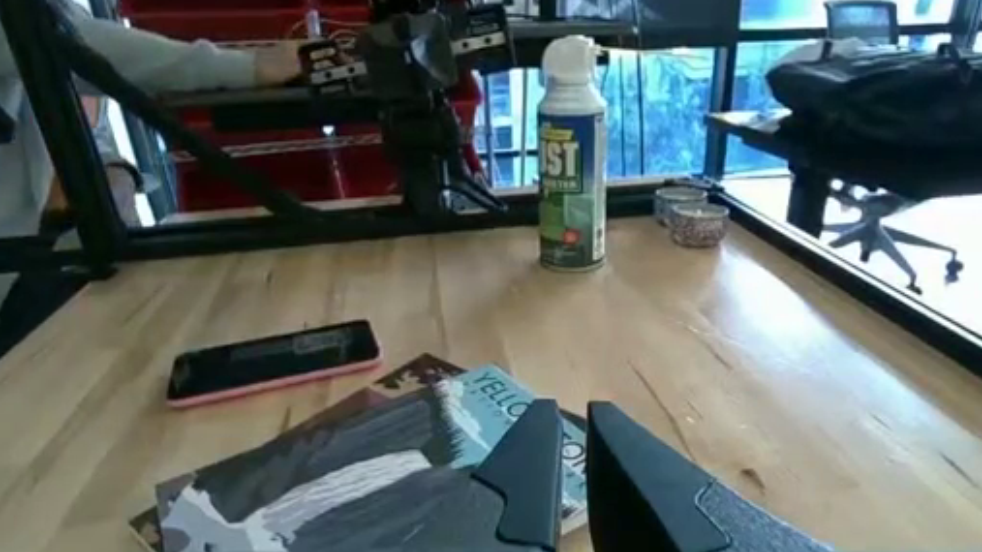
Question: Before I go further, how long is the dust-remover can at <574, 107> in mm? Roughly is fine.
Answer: about 213 mm

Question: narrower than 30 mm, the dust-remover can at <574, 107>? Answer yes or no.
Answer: no

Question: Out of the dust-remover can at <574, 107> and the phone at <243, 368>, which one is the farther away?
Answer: the dust-remover can

